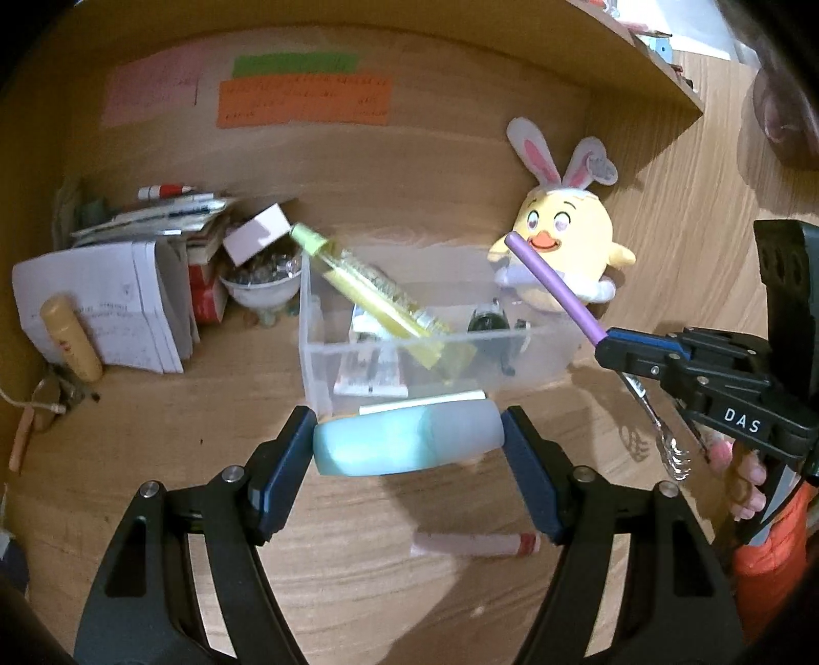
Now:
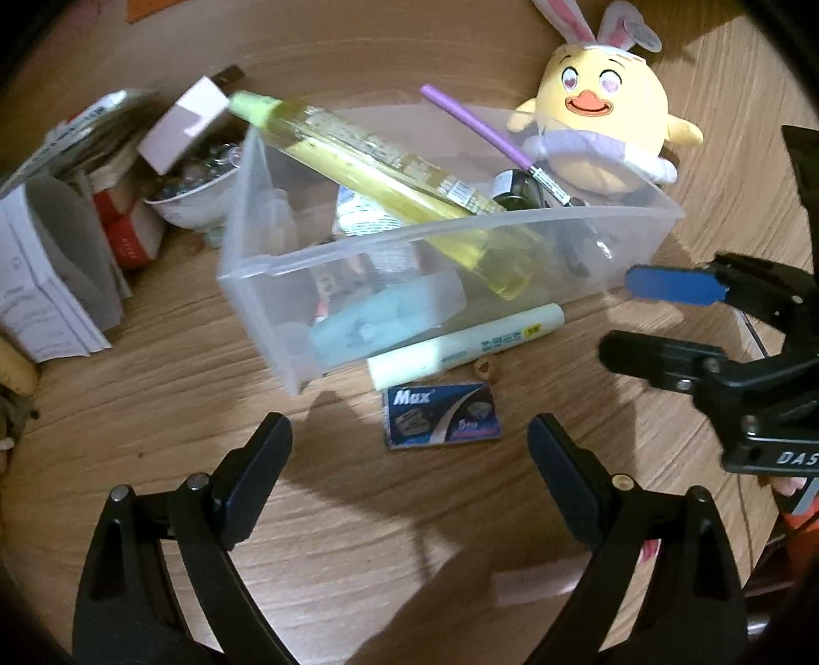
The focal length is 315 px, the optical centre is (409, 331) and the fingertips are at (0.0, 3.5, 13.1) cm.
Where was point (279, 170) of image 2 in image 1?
[316, 281]
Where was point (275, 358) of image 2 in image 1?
[311, 400]
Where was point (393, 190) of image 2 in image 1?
[385, 313]
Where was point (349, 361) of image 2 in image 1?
[350, 409]
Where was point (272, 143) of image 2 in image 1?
[316, 267]
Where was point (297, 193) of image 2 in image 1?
[326, 300]
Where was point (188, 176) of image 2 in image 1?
[257, 273]
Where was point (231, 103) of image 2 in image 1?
[292, 230]
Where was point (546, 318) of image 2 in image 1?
[474, 399]
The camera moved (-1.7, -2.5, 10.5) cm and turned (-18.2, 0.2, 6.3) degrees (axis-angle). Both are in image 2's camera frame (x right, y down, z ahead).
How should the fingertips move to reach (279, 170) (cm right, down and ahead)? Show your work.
Match in image 1: (316, 281)
Lens distortion: too large to triangulate
Depth by eye ≈ 19.4 cm
Right of the camera ≈ -9.4 cm
Down from the camera ≈ -11.7 cm
From the fingertips = (right, down, depth) - fingertips = (-9.4, -11.7, 19.4) - (0.0, 3.5, 13.1) = (-9.4, -15.2, 6.3) cm
Between the fingers? no
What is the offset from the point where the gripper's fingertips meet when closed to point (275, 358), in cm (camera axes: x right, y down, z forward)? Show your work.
Match in image 1: (311, 400)
Lens distortion: too large to triangulate
Depth by eye ≈ 11.1 cm
Right of the camera ≈ -5.1 cm
Down from the camera ≈ 1.0 cm
From the fingertips = (right, down, depth) - fingertips = (-5.1, 1.0, 11.1) - (0.0, 3.5, 13.1) = (-5.1, -2.5, -2.0) cm
Between the fingers? no
